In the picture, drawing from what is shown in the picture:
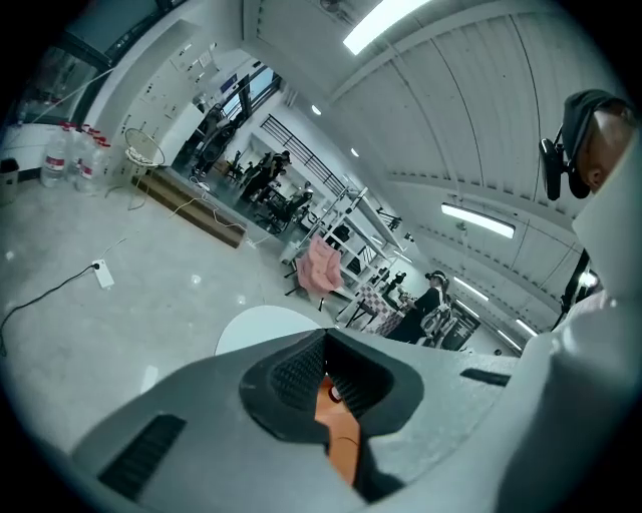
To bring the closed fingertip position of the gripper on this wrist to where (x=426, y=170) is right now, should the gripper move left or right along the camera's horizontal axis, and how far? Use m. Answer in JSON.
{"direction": "right", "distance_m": 1.839}

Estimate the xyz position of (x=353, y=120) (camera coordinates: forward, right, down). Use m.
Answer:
(2.314, 0.576, -2.575)

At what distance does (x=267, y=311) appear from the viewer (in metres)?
0.481

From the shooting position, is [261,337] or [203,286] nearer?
[261,337]

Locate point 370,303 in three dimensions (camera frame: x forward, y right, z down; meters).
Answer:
(2.106, 0.688, 0.706)

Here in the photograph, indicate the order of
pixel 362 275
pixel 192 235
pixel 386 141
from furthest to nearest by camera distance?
pixel 362 275 > pixel 386 141 > pixel 192 235

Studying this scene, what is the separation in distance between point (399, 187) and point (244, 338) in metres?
4.044

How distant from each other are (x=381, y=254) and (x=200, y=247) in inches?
138.95

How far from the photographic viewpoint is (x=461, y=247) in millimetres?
2971

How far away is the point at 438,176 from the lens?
6.858ft

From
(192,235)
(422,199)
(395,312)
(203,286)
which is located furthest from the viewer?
(422,199)

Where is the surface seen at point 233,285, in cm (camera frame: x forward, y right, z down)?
(144.4, -94.8, 31.9)

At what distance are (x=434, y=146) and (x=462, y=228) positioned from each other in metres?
1.466

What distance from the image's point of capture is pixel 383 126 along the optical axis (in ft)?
6.584

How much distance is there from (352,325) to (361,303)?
583mm

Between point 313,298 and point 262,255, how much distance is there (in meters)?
1.154

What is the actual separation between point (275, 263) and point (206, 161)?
2.742 metres

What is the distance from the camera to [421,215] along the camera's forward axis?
3561mm

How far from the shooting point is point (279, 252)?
10.158 ft

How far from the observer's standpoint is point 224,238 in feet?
6.393

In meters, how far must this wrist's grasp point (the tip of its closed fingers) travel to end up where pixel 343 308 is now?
3.276

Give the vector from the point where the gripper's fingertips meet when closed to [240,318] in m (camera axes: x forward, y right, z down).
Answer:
(0.257, -0.235, 0.120)

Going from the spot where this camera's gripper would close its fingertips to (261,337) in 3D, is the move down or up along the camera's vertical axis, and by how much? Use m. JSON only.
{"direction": "down", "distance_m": 0.177}

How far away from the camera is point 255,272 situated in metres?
1.955

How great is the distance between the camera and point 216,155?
8.127 ft

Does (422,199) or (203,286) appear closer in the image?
(203,286)

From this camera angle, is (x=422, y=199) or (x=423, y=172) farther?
(x=422, y=199)
